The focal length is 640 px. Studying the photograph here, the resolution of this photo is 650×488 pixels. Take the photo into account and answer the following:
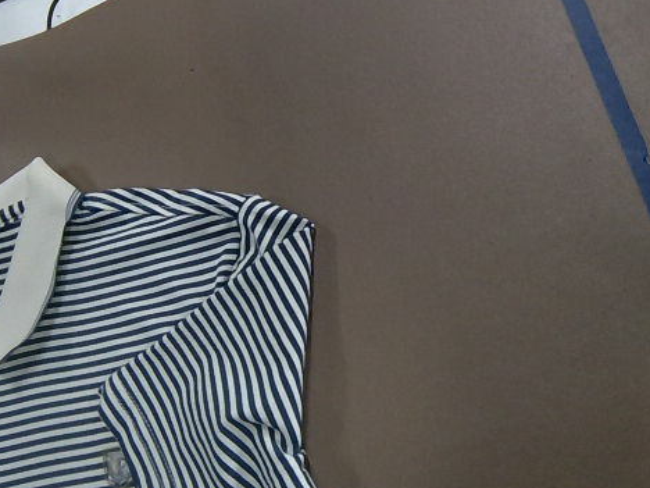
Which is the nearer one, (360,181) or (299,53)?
(360,181)

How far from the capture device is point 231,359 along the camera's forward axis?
34.2 centimetres

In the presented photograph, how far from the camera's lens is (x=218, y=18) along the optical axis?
392 millimetres

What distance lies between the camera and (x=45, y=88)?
43.4cm

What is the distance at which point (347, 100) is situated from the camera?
349mm

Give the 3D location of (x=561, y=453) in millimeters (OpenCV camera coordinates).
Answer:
(103, 91, 277)

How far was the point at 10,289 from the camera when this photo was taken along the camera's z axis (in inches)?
15.79

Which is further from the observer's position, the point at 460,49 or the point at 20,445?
the point at 20,445

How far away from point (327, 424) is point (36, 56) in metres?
0.32

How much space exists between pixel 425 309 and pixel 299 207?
9.0cm

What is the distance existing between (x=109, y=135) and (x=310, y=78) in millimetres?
137

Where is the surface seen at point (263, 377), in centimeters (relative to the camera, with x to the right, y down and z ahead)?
(-3.1, 6.6, 32.6)

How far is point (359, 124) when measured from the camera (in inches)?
13.54

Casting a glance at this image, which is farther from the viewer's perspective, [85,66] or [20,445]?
[85,66]

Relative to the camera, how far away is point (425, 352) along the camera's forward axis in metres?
0.31

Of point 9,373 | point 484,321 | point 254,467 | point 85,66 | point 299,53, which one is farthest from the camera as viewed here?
point 85,66

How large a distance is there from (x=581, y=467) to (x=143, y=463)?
21.9cm

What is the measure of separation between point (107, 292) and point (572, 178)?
265 mm

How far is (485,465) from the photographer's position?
0.29 metres

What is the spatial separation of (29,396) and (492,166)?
0.29 m

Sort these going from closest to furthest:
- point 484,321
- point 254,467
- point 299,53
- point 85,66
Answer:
point 484,321
point 254,467
point 299,53
point 85,66

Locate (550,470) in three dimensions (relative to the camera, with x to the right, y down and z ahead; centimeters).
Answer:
(9.8, 9.9, 27.8)

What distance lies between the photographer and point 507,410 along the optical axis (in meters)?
0.29
